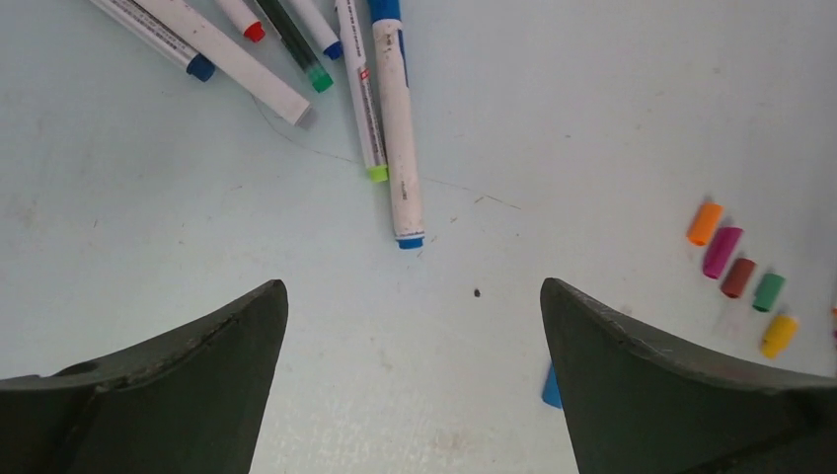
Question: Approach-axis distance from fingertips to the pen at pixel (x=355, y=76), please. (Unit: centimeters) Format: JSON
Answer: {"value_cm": 11.0}

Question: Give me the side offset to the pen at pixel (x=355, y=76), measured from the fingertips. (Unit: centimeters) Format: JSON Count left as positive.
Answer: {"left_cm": 2.9}

